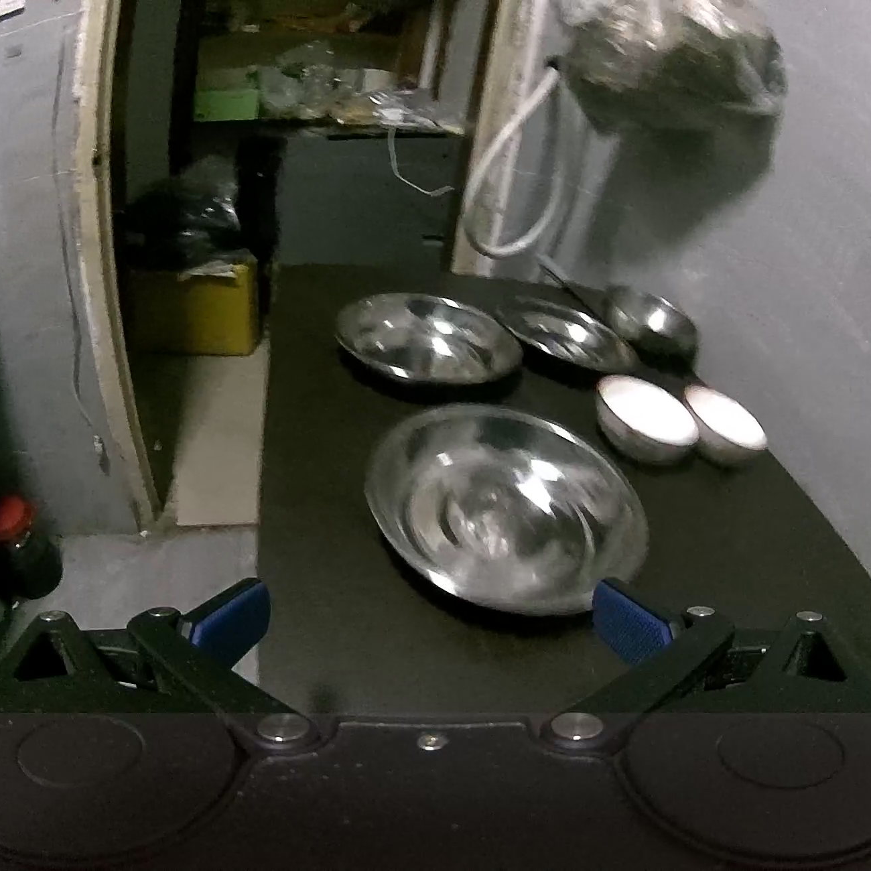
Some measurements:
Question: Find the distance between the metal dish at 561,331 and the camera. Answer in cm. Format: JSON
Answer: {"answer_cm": 53.5}

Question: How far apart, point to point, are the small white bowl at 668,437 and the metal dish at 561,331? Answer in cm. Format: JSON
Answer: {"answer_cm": 20.8}

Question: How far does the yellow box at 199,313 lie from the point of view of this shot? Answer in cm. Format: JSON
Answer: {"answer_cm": 160.2}

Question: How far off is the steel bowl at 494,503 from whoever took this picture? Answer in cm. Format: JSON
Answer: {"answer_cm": 30.5}

